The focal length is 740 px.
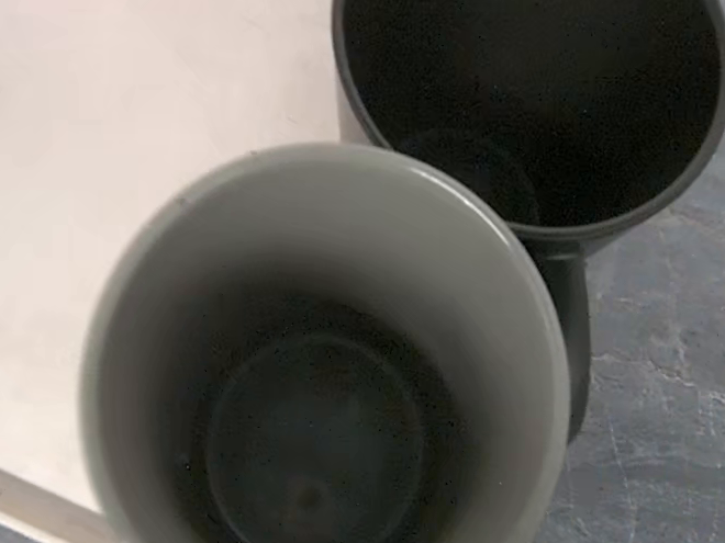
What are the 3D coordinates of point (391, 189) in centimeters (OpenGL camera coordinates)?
(0.6, 1.4, -13.7)

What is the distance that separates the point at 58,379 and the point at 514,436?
15.3 centimetres

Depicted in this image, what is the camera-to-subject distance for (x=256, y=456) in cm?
22.2

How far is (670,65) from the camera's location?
0.178m

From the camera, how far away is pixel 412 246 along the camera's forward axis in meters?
0.148

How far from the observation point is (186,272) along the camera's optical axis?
0.460ft

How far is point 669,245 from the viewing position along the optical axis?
0.864 ft

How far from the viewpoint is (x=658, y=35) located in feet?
0.590

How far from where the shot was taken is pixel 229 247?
14.7 cm

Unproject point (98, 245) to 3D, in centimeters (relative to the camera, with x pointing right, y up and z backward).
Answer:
(-8.5, 0.8, -24.4)

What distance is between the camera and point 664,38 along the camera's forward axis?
0.178 meters

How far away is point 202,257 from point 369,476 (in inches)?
4.12

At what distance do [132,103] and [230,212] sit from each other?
0.464 ft

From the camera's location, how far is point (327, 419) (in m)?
0.226

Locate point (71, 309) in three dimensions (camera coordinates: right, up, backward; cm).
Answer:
(-9.1, -1.2, -23.7)

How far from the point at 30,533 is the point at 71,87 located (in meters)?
0.138
